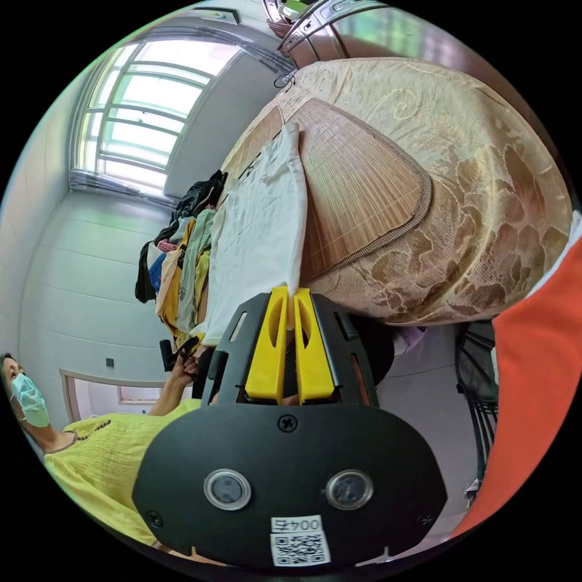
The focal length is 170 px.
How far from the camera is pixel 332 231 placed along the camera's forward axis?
25.7 cm

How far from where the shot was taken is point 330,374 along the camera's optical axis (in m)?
0.065

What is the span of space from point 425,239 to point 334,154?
0.273 metres

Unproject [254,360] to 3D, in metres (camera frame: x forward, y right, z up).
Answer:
(0.070, -0.016, -0.029)

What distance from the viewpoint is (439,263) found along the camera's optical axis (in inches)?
5.79

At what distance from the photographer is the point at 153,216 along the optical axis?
2018mm

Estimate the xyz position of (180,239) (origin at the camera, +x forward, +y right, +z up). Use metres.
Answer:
(0.896, -0.681, 0.345)

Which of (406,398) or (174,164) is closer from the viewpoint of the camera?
(406,398)

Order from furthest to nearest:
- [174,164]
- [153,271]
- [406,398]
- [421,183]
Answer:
[174,164], [153,271], [406,398], [421,183]

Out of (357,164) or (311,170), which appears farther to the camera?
(311,170)

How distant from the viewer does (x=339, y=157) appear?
0.266 m

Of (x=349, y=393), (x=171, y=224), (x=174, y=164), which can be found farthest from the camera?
(x=174, y=164)

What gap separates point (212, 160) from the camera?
1669mm

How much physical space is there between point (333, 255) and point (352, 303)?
0.253ft

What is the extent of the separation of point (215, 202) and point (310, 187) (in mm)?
984

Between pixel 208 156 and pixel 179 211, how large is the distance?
1.368 m

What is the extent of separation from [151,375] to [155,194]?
267.9cm

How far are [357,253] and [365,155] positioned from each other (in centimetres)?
19.1

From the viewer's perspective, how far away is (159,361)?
1730mm

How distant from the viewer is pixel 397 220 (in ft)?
0.568

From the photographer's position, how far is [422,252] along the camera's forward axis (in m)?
0.156

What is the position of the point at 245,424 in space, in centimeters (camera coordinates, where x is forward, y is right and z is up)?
(4.4, -1.4, -4.2)
